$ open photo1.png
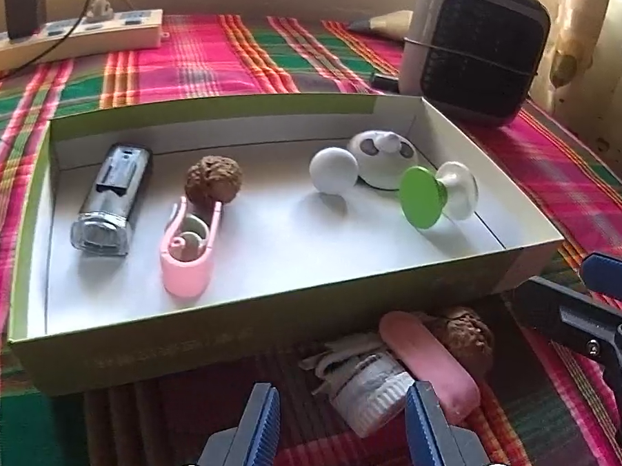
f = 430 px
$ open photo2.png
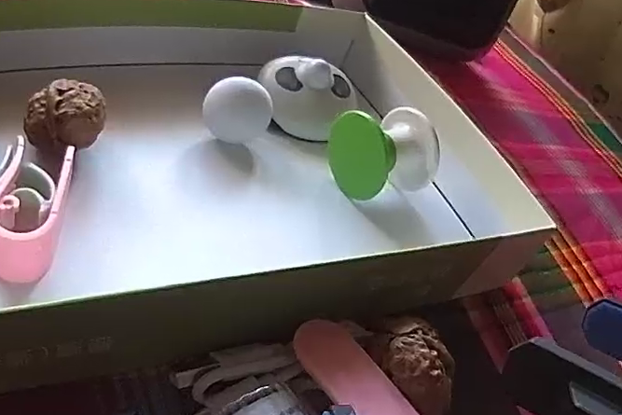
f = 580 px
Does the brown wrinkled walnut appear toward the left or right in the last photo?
Left

